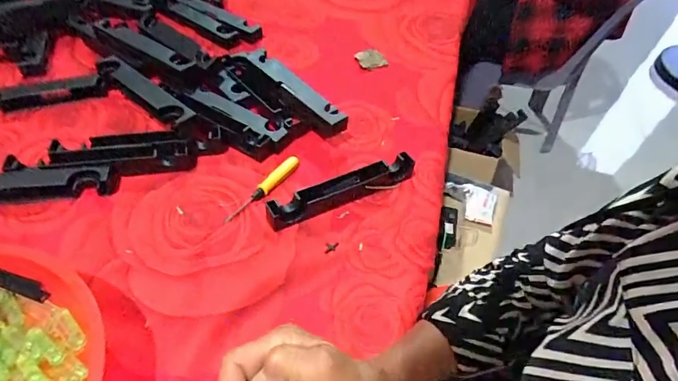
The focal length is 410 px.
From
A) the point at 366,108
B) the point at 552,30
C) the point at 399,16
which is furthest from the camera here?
the point at 552,30

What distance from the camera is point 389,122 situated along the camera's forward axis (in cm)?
64.1

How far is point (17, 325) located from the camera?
1.099 ft

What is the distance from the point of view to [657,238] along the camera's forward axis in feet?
0.738

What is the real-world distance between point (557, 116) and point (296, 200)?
4.130 ft

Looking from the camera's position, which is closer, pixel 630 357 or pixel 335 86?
pixel 630 357

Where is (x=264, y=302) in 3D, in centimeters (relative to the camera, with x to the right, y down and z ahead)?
(-7.2, 10.8, 39.9)

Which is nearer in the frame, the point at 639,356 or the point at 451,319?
the point at 639,356

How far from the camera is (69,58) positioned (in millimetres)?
657

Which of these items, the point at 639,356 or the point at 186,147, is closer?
the point at 639,356

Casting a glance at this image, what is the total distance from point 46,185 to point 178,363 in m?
0.275

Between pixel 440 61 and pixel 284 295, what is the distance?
1.894 feet

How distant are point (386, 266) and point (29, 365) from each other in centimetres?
32.4

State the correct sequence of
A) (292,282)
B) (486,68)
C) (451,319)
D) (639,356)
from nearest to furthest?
1. (639,356)
2. (451,319)
3. (292,282)
4. (486,68)

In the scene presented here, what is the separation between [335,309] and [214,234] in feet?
0.509

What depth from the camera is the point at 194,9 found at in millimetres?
762

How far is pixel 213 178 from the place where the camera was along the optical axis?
0.519m

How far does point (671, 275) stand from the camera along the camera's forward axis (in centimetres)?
21.2

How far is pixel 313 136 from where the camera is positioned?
1.892 ft

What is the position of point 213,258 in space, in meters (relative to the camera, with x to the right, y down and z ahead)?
(-0.129, 0.069, 0.426)

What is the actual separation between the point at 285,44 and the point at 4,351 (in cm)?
57.7

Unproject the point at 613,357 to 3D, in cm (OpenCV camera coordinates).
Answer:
(14.2, 8.6, 21.4)

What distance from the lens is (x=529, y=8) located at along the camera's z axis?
1.011m
